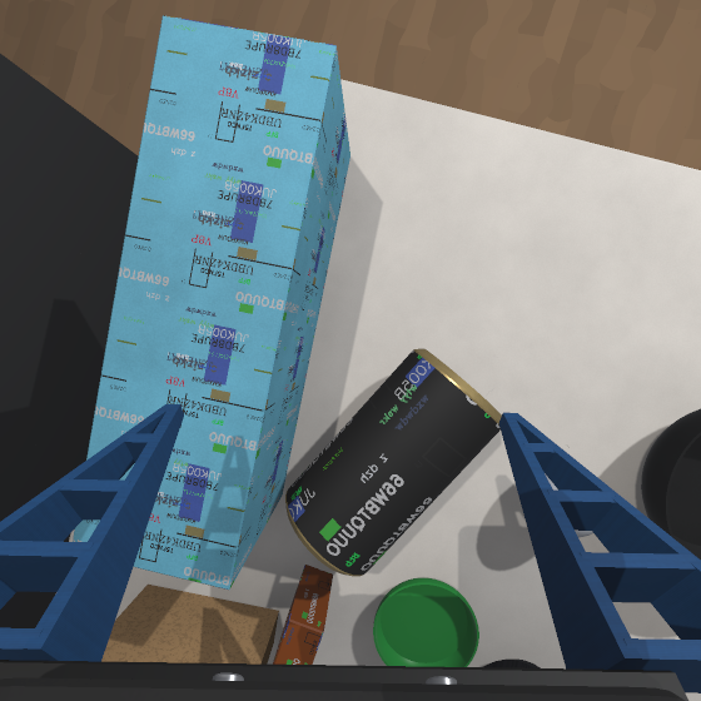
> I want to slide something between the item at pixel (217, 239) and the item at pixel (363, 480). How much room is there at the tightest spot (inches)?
0.3 inches.
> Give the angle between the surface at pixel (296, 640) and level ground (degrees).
0°.
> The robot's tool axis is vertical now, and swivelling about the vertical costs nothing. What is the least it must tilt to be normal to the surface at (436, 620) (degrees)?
0°.
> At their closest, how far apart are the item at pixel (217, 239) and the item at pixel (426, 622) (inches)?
3.7 inches.
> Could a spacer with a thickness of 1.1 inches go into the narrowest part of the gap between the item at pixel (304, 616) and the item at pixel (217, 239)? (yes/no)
Yes.
